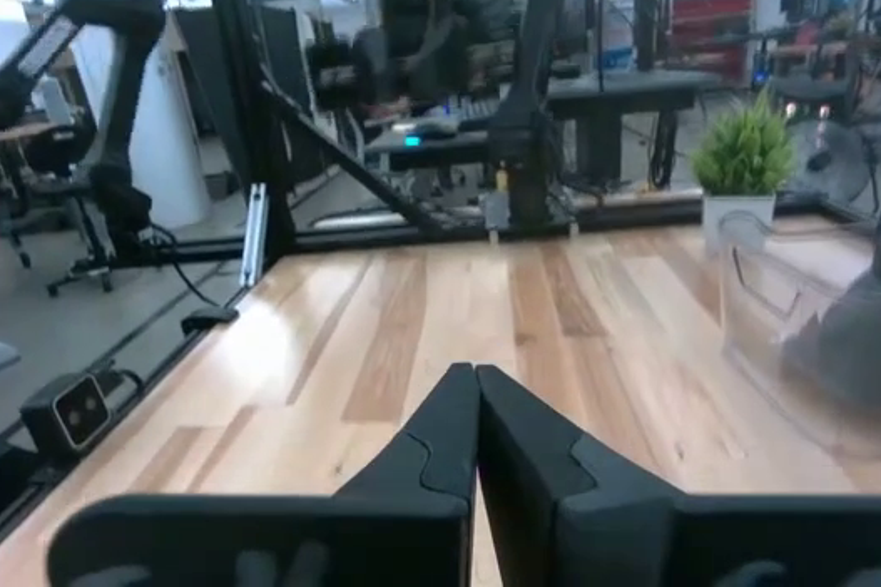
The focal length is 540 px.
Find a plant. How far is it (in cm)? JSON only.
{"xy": [744, 154], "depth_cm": 55.0}
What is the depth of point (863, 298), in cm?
35.2
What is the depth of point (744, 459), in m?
0.320
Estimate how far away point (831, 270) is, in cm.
54.2
